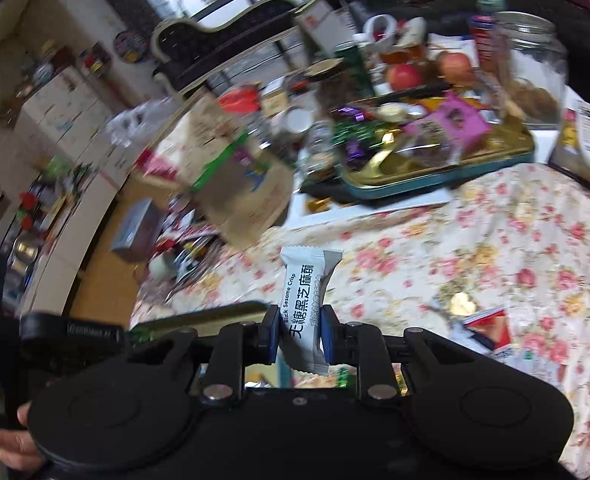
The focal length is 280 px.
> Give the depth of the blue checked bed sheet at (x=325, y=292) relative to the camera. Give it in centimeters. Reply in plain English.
I can't see the blue checked bed sheet here.
